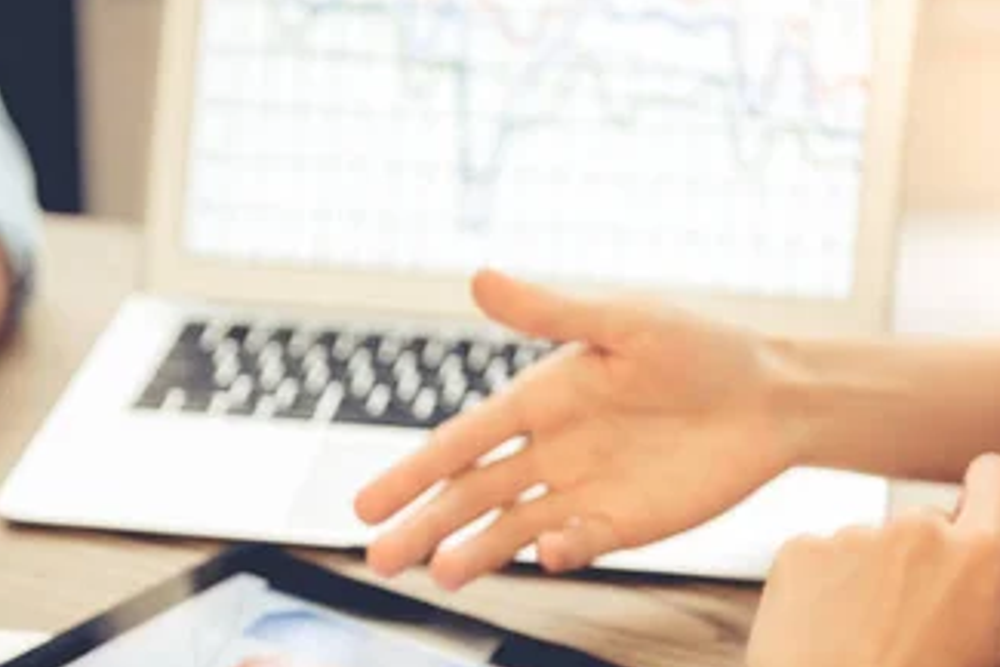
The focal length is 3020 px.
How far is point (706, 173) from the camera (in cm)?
125.6
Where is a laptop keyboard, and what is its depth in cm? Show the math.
Pixel: (330, 373)
Endpoints: (149, 379), (549, 348)
Span in pixels = sqrt((549 - 149)**2 + (379 - 348)**2) = 401 px
Real span ~ 16.3 cm
Depth = focal length * real span / span in pixels = 3020 * 16.3 / 401 = 122.8 cm
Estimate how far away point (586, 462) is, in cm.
110.0
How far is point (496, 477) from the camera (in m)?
1.096
